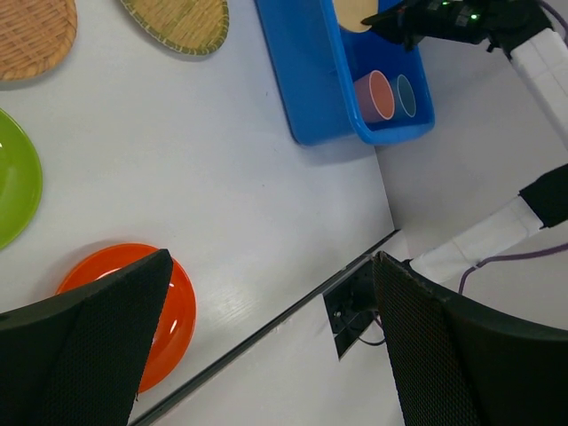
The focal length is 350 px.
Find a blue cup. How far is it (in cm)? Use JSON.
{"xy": [406, 96], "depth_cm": 69.6}
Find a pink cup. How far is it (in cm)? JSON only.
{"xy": [376, 96], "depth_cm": 60.9}
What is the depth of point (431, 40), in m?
0.736
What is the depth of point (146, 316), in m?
0.121
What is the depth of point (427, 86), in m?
0.749
